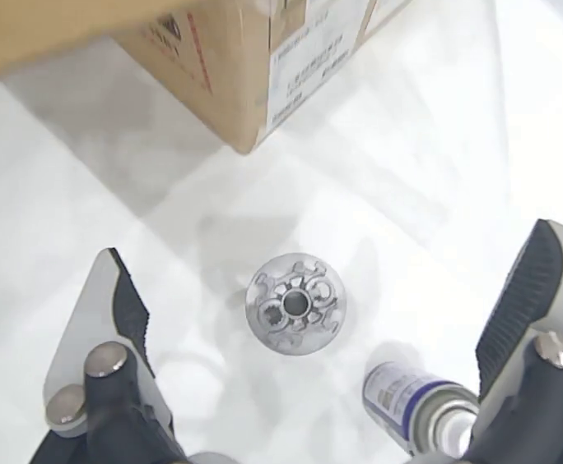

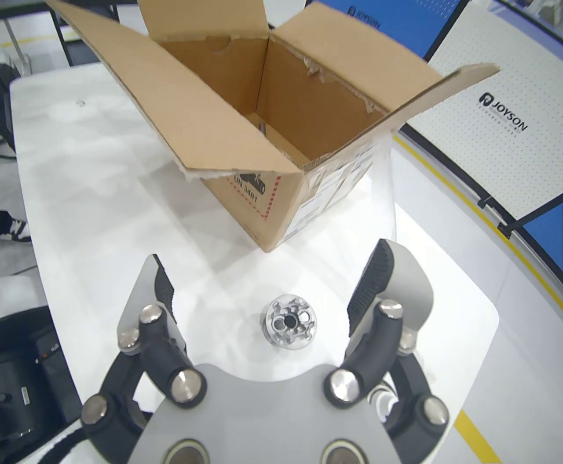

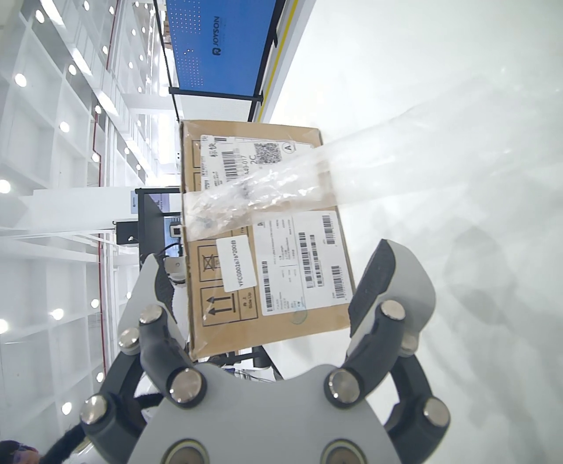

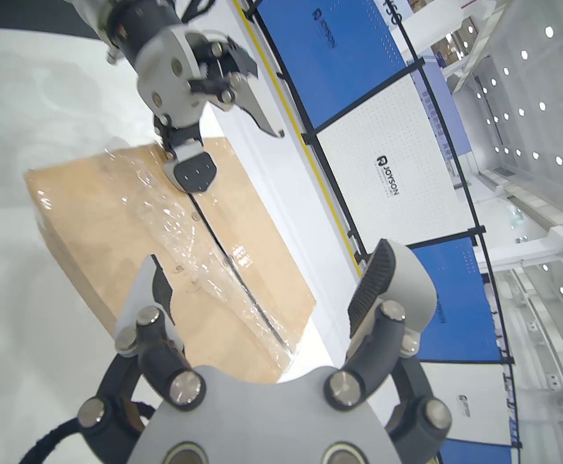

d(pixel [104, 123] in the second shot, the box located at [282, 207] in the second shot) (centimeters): 41.4
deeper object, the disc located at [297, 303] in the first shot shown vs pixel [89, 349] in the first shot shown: disc located at [297, 303] in the first shot shown
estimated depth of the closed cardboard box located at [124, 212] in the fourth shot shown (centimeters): 19.3
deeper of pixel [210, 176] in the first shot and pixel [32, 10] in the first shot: pixel [210, 176] in the first shot
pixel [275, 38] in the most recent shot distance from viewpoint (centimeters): 206.0
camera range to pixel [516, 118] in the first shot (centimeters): 30.6
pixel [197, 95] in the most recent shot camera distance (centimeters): 16.9
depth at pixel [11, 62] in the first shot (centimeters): 10.8
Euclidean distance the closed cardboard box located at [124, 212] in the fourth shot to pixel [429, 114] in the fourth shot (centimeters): 235.4
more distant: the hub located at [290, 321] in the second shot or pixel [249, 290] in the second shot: pixel [249, 290] in the second shot
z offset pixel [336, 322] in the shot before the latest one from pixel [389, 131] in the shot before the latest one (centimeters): 5.1
